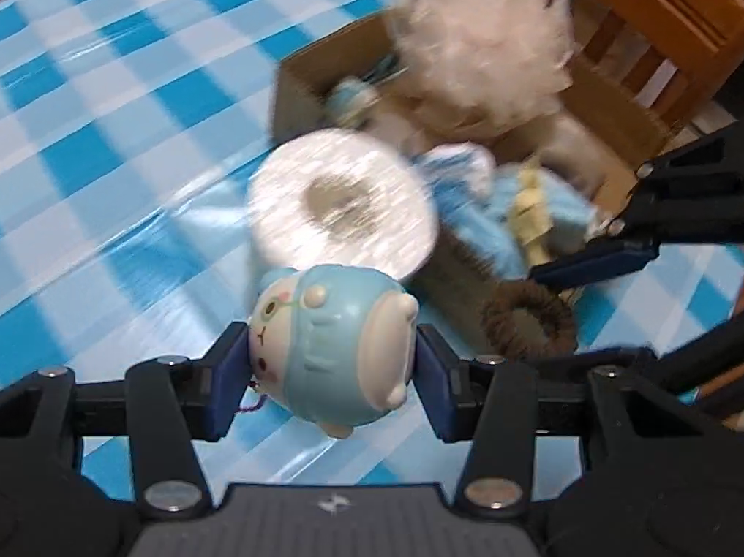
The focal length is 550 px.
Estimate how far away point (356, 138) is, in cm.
30.7
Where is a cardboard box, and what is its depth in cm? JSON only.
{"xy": [451, 281], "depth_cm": 32.9}
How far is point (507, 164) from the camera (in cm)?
42.7
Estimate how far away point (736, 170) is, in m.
0.153
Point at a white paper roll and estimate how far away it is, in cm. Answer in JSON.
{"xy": [333, 194], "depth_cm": 28.2}
